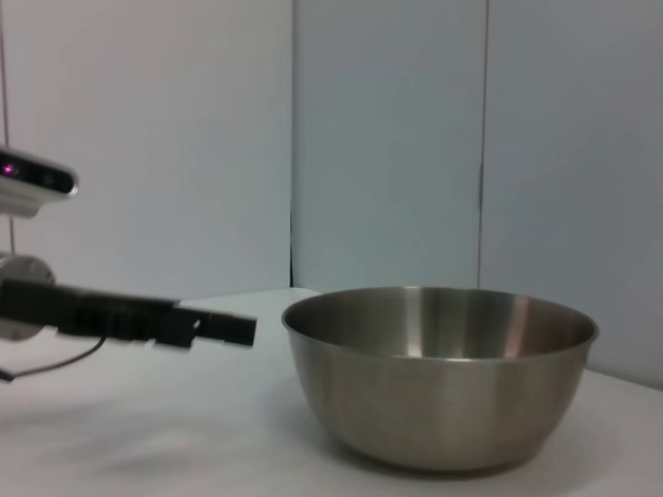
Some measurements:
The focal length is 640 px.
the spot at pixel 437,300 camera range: 0.544 meters
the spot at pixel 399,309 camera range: 0.545 meters
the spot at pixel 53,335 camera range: 0.744 meters
